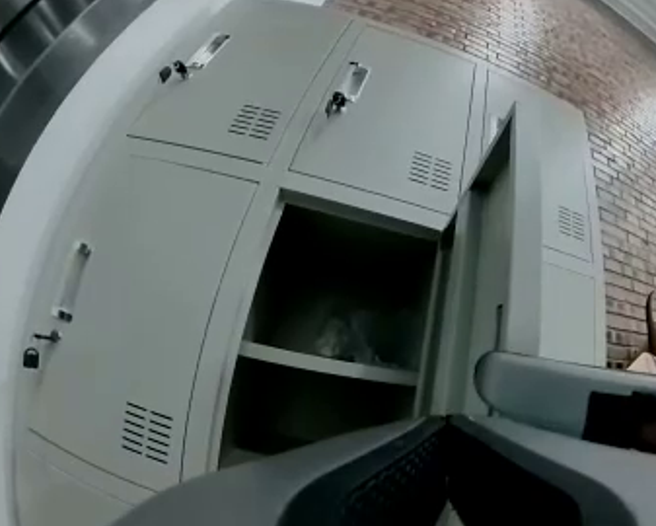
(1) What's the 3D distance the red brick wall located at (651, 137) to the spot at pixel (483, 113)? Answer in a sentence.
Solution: The distance separating the red brick wall located at (651, 137) and the spot at pixel (483, 113) is roughly 198.9 centimeters.
